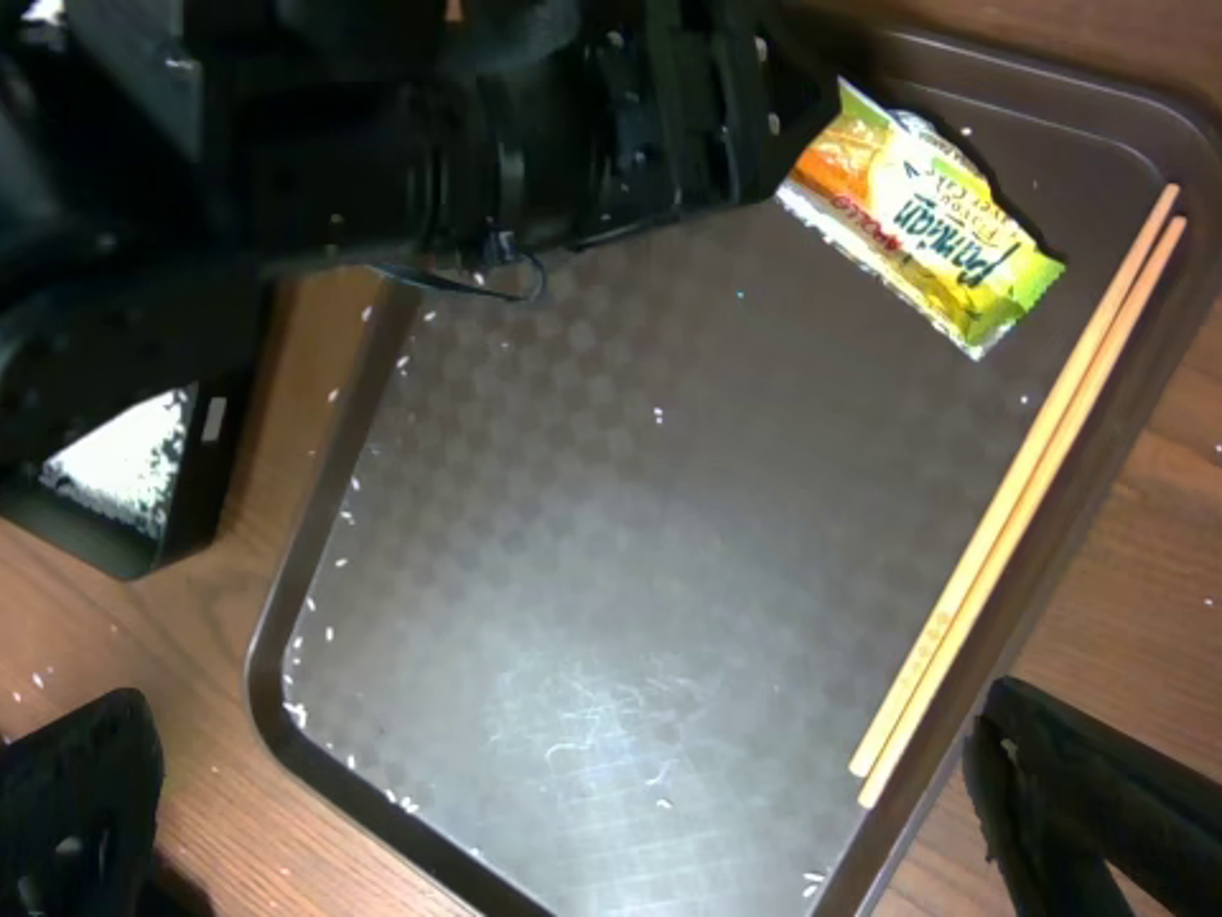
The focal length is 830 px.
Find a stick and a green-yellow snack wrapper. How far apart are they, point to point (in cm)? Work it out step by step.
Stick: at (991, 526), depth ≈ 30.7 cm
Green-yellow snack wrapper: at (889, 189), depth ≈ 31.2 cm
Offset in the image plane ≈ 13.2 cm
Depth offset = 31.2 - 30.7 = 0.5 cm
Straight-line distance = √(offset in the image plane² + depth offset²) = √(13.2² + 0.5²) = 13.2 cm
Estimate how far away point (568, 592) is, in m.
0.370
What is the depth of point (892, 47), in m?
0.315
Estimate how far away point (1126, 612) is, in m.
0.294
